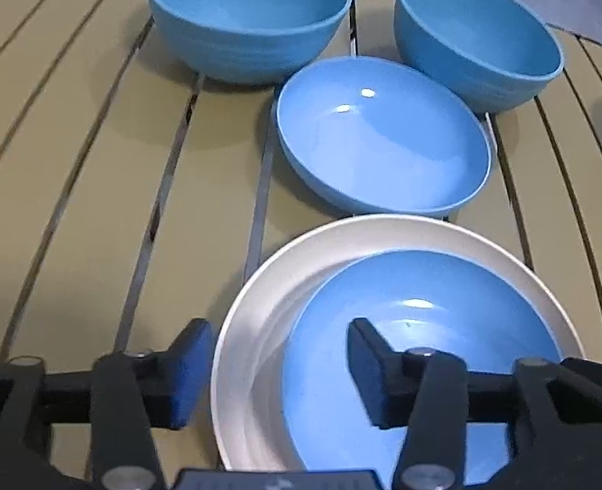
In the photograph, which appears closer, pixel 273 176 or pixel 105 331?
pixel 105 331

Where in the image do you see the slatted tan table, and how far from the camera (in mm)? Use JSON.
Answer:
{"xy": [9, 159], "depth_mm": 289}

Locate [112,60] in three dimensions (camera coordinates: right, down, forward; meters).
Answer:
(-0.145, -0.140, 0.358)

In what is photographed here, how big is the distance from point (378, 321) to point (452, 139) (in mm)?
156

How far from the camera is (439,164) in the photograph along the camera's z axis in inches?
13.52

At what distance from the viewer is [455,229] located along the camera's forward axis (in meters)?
0.276

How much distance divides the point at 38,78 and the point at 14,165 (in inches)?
3.52

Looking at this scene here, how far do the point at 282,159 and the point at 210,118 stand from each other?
0.059 m

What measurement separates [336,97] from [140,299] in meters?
0.193

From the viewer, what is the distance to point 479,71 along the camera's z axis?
0.318 m

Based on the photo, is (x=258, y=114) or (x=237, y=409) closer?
(x=237, y=409)

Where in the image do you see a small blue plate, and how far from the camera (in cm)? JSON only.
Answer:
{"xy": [466, 307], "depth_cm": 26.0}

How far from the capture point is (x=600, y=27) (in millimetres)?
1742

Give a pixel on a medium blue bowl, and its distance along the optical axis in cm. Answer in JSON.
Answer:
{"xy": [479, 39], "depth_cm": 41.5}

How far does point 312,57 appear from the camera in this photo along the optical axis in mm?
332

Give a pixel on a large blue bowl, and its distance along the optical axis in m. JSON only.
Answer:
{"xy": [246, 8], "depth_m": 0.389}

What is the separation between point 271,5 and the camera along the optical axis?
15.21 inches

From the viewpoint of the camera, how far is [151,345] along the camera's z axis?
243 mm

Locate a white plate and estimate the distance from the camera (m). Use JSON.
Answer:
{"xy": [263, 331], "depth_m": 0.237}

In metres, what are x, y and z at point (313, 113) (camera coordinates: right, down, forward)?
(0.009, -0.088, 0.336)

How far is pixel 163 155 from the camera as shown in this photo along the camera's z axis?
312 mm

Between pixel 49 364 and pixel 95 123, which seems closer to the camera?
pixel 49 364
